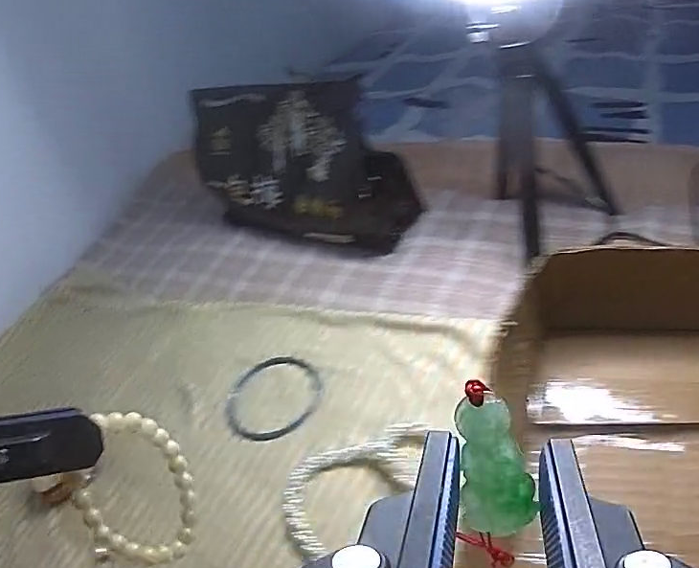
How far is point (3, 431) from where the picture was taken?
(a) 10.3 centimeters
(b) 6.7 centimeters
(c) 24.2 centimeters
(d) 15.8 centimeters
(d)
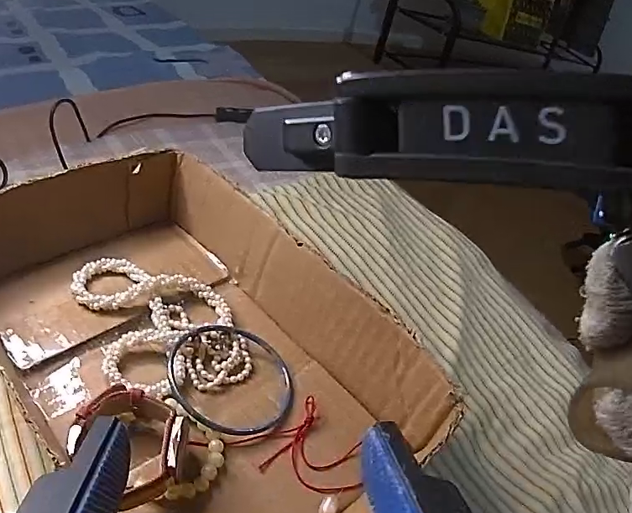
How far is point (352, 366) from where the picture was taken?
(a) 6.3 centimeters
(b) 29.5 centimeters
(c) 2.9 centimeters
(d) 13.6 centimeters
(b)
